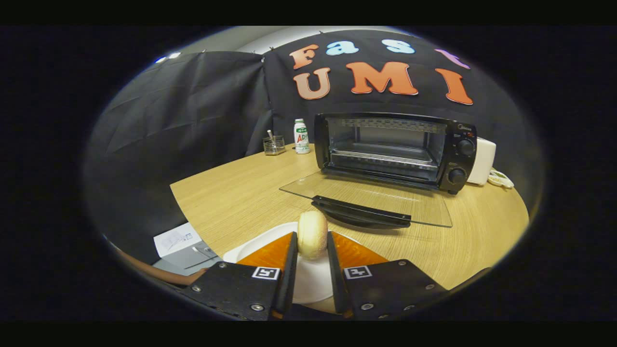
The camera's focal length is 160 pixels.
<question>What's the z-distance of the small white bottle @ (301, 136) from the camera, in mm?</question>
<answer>731 millimetres</answer>
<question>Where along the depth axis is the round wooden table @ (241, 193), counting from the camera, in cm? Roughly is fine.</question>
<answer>41 centimetres</answer>
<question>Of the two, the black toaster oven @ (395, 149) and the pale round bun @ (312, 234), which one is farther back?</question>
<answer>the black toaster oven</answer>
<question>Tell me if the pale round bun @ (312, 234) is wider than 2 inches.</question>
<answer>no</answer>
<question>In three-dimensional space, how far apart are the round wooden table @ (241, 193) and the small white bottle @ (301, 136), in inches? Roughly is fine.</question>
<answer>18 inches</answer>
